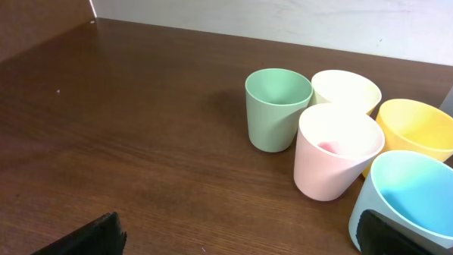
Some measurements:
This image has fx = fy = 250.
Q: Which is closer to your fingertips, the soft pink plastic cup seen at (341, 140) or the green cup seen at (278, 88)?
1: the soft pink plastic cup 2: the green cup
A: 1
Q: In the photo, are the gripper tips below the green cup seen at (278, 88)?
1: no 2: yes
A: 2
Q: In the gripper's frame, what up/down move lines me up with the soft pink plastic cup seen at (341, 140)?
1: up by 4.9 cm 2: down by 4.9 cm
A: 2
